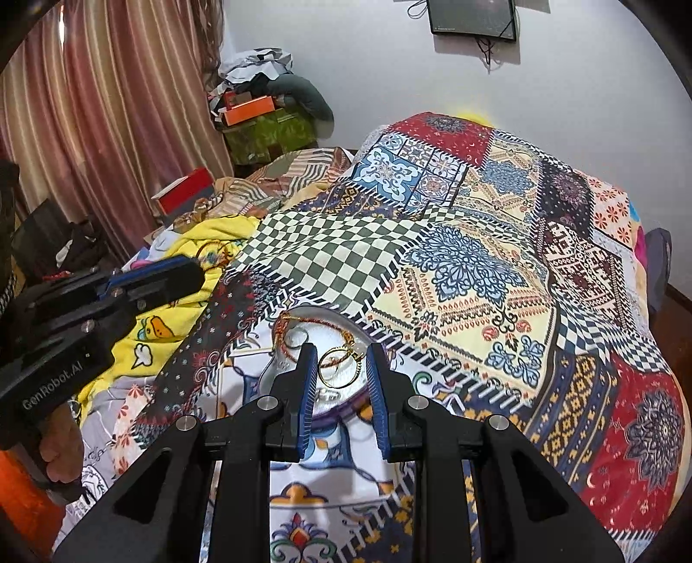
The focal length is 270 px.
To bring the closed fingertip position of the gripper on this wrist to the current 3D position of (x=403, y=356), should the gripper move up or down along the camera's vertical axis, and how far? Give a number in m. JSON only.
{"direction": "down", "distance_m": 0.023}

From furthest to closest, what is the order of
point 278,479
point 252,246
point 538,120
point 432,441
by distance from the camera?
point 538,120 → point 252,246 → point 278,479 → point 432,441

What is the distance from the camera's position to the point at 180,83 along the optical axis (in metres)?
1.134

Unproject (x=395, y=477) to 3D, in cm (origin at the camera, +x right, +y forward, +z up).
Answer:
(4.2, 15.3, -13.8)

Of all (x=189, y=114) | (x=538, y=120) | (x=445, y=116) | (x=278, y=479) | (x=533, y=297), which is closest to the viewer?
(x=278, y=479)

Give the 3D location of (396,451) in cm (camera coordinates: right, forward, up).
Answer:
(1.7, 6.4, -4.7)

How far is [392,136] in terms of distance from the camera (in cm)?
54.2

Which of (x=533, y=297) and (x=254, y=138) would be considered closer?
(x=533, y=297)

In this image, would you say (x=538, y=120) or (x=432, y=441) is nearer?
(x=432, y=441)

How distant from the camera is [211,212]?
0.793m

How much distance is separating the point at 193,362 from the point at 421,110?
147.1 cm

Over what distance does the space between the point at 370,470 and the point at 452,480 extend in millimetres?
144

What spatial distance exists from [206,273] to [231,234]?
91 mm

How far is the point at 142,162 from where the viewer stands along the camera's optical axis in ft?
4.002

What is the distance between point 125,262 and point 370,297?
1.799m

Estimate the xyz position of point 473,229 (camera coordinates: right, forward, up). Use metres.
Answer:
(0.183, 0.321, 0.077)

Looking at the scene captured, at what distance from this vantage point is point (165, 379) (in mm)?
253

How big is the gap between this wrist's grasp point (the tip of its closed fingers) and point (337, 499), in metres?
0.116

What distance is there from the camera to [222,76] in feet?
3.887

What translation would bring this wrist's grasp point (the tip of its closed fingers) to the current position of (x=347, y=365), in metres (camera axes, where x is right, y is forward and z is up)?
(0.007, 0.069, -0.024)

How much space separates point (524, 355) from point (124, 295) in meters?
0.273

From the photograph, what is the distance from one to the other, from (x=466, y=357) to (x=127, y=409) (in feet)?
1.613

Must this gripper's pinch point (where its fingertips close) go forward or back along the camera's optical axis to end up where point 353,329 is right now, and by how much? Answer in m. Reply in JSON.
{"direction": "forward", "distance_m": 0.084}

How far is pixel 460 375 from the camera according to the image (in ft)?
0.612

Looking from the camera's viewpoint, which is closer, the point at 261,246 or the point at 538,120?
the point at 261,246

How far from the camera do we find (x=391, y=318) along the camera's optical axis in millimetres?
235

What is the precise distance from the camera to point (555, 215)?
0.385 metres
